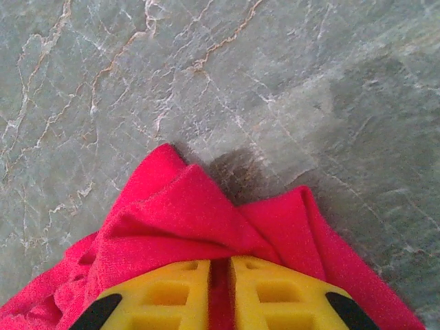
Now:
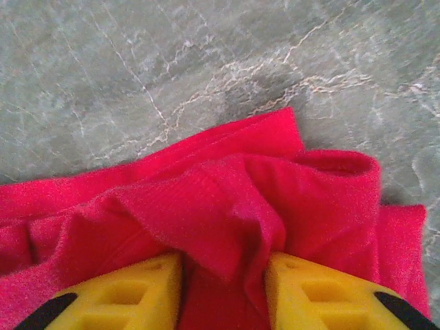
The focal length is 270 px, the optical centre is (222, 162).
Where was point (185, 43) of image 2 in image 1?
[405, 248]
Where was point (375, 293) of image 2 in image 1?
on the gripper
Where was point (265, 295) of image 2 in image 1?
on the gripper
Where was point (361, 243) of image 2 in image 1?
moved
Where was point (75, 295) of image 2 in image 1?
on the gripper
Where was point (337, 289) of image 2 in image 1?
on the gripper
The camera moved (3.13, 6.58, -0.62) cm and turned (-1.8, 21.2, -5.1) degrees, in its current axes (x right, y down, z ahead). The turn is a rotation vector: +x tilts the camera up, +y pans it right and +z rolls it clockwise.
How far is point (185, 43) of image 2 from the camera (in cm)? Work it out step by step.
Match in image 1: (405, 248)
Lens distortion: small
Corrected for the turn = (405, 248) rotated by (1.8, -21.2, 5.1) degrees = (277, 236)
Disparity in y = 236 - 43 = 193 px
Pixels from centre = 236 - 162 = 74 px
Depth = (focal length * move down - pixels from centre * move ahead) / disparity = (270 * 6.58 - 74 * (-0.62)) / 193 = (1776.6 - (-45.88)) / 193 = 1822.48 / 193 = 9.4 cm
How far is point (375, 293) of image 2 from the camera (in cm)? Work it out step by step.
Match in image 1: it moves with the camera, so can't triangulate
Depth ~ 6.3 cm
